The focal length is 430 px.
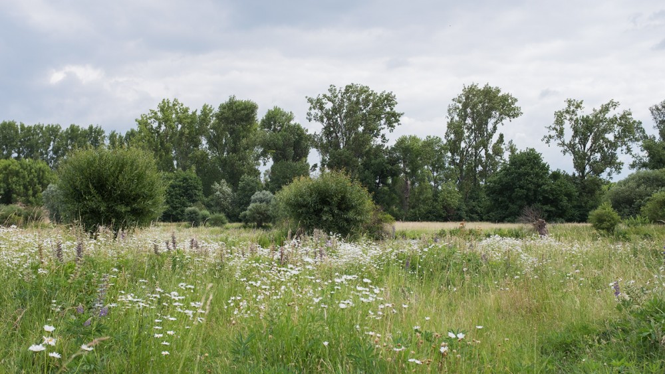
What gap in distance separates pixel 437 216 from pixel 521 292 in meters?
31.5

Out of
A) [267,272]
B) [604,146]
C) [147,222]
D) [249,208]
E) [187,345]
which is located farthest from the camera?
[604,146]

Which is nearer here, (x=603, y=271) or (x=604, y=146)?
(x=603, y=271)

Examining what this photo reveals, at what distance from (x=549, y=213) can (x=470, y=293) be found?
100 feet

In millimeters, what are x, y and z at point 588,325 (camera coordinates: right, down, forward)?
(2533, 1377, 4273)

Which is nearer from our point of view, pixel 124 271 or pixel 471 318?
pixel 471 318

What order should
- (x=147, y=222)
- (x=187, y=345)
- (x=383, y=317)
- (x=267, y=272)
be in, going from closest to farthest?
(x=187, y=345)
(x=383, y=317)
(x=267, y=272)
(x=147, y=222)

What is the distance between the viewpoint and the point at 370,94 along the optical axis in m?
38.4

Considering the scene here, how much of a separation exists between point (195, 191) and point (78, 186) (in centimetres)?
2448

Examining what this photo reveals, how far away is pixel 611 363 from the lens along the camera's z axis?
330 centimetres

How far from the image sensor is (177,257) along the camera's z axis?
7273 mm

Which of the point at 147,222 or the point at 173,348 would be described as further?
the point at 147,222

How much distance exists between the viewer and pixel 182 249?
836 cm

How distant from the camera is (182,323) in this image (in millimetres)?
4008

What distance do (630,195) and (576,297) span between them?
29710 millimetres

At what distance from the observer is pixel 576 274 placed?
7164 mm

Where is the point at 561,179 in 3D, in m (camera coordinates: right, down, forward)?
(17.85, -0.62, 33.62)

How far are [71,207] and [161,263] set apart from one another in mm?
10040

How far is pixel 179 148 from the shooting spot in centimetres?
4419

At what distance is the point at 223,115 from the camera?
44344 millimetres

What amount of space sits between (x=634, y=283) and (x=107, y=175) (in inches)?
599

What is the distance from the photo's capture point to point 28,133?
181 feet

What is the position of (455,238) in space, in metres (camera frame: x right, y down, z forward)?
(3.06, 1.28, 10.77)
